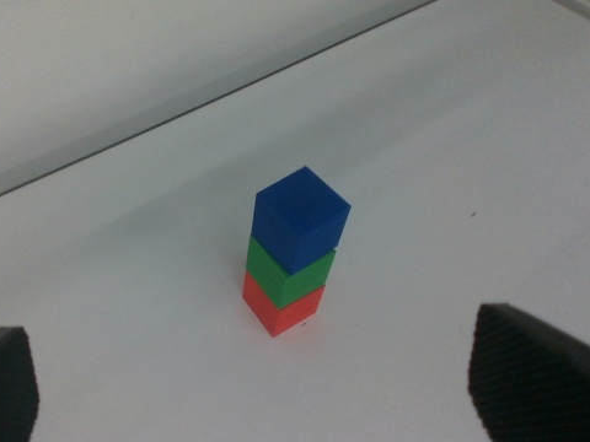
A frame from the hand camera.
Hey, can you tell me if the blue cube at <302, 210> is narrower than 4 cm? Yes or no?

no

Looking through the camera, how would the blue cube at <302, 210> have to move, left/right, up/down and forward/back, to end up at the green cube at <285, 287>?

left 0.8 cm / down 5.9 cm / forward 3.8 cm

